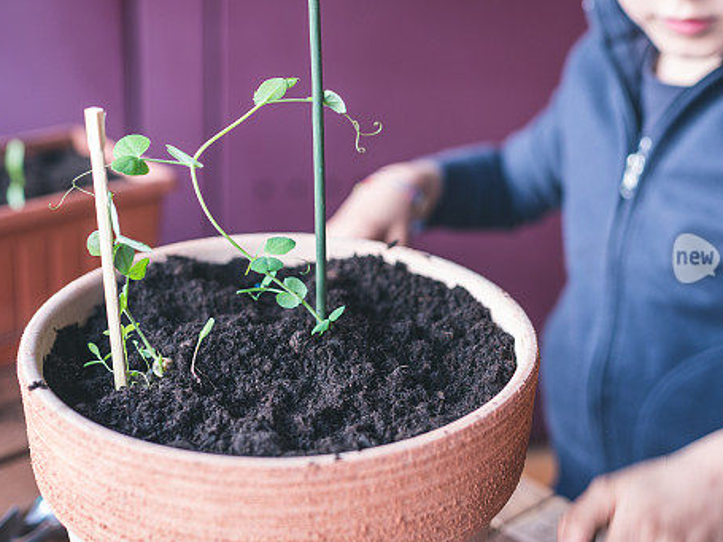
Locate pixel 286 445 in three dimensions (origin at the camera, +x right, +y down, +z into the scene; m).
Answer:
(-0.05, 0.11, 0.60)

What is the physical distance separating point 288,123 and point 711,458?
4.59 ft

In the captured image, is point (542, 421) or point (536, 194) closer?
point (536, 194)

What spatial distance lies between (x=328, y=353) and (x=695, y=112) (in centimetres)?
62

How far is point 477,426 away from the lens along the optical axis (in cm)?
58

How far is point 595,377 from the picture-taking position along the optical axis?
3.95 feet

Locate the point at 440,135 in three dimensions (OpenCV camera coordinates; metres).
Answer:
(0.18, -0.30, 2.14)

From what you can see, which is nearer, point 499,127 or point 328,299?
point 328,299

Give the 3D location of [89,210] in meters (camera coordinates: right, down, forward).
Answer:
(-0.33, -0.07, 1.20)

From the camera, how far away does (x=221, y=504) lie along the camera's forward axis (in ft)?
1.79

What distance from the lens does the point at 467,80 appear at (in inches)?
83.8

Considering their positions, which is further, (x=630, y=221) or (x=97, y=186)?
(x=630, y=221)

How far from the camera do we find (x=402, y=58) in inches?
80.5

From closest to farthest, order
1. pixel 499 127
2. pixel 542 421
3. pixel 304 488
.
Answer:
pixel 304 488, pixel 499 127, pixel 542 421

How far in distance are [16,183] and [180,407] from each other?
0.77 m

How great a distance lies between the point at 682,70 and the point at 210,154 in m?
1.04

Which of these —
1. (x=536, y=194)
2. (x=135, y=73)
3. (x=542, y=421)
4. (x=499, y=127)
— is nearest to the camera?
(x=536, y=194)

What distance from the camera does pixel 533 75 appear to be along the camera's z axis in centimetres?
219

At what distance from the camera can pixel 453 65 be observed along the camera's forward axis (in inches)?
82.8

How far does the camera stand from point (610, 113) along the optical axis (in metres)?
1.20

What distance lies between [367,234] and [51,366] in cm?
46

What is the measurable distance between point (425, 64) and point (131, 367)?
4.89ft

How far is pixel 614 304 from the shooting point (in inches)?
46.3
